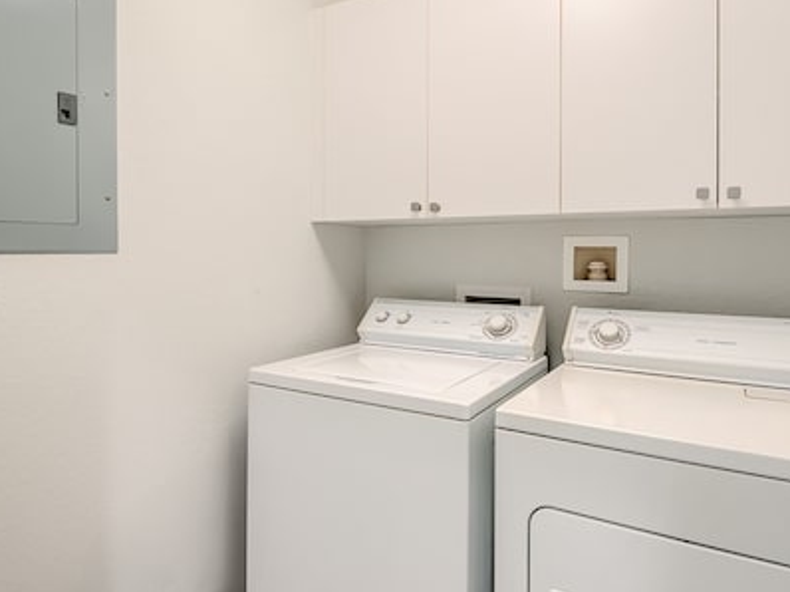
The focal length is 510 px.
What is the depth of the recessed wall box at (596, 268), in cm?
175.3
